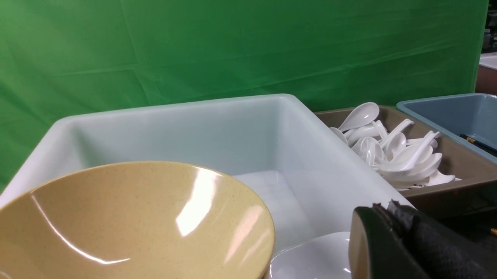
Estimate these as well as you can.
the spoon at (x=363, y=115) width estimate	4 cm
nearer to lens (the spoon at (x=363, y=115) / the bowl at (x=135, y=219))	the bowl
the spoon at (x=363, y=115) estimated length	8 cm
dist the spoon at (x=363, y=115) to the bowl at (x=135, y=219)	50 cm
